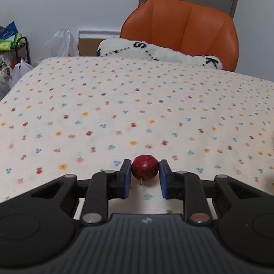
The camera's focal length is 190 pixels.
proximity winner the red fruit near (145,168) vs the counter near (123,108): red fruit
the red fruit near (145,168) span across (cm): 2.4
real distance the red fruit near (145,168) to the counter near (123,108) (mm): 122
